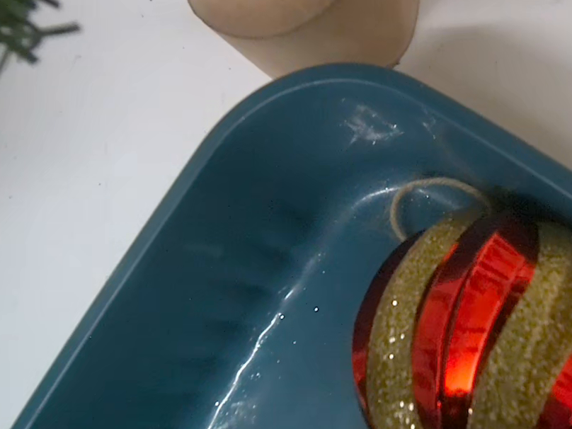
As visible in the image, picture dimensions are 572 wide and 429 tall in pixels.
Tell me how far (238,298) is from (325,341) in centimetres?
3.7

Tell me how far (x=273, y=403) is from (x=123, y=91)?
0.546 feet

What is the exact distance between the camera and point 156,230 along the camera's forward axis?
0.164 metres

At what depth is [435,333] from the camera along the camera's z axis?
0.107 m

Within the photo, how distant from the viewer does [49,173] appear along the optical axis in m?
0.290

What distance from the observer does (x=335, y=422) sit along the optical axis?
18.4cm

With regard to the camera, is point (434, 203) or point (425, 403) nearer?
point (425, 403)

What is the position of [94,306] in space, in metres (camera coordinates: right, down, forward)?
(-0.054, 0.026, 0.171)

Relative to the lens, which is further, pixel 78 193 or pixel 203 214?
pixel 78 193

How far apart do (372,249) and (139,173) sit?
0.415ft

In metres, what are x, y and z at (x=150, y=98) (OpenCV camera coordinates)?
(-0.061, -0.053, 0.269)

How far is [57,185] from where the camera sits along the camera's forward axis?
11.24 inches

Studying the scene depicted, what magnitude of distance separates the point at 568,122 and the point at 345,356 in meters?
0.122

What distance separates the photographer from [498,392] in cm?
9.6

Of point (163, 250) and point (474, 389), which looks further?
point (163, 250)

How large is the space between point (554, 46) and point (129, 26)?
0.707 feet

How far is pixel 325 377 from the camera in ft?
0.624

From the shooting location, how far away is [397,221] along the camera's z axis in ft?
0.602

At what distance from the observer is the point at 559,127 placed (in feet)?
0.536

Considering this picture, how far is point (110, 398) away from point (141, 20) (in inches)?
7.10

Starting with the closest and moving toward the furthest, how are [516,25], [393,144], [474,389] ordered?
[474,389] < [393,144] < [516,25]

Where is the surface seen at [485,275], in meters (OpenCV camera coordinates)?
(0.047, 0.013, 0.104)

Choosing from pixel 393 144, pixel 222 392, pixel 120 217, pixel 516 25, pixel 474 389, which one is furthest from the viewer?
pixel 120 217
